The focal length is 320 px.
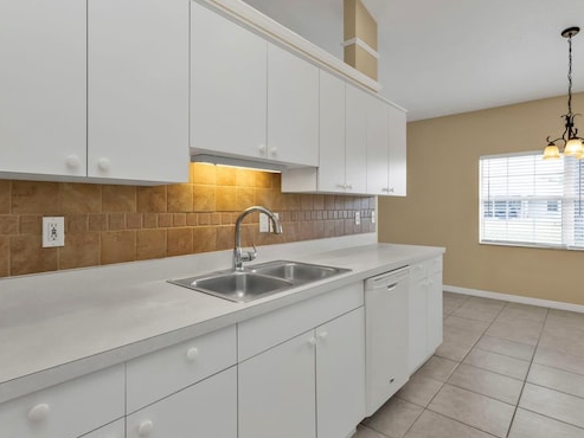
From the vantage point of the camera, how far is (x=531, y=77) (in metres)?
3.71

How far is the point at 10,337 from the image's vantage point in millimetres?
886

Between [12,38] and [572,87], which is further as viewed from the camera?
[572,87]

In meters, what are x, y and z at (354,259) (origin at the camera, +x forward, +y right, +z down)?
(2.31, 0.43, 0.28)

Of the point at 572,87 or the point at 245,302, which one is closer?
the point at 245,302

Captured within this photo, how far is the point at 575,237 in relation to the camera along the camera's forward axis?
170 inches

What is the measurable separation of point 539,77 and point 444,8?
1.99 m

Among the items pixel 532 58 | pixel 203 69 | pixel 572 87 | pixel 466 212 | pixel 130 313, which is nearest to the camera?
pixel 130 313

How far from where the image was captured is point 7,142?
2.95ft

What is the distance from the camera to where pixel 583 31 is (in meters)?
2.80

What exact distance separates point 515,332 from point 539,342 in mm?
269

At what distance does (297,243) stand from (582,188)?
3.99 m

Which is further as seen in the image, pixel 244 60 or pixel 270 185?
pixel 270 185

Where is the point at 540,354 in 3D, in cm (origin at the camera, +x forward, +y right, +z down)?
(308, 221, 120)

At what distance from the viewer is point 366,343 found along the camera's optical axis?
1.91 m

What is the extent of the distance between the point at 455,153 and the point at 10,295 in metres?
5.43

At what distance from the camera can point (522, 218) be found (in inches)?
184

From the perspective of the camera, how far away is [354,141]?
8.06 feet

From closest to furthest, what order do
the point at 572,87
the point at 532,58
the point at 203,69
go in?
the point at 203,69, the point at 532,58, the point at 572,87

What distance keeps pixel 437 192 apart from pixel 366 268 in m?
3.86

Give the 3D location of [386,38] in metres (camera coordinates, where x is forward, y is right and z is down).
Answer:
(2.91, 0.84, -1.62)

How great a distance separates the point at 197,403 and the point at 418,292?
1941mm

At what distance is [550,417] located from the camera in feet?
7.17
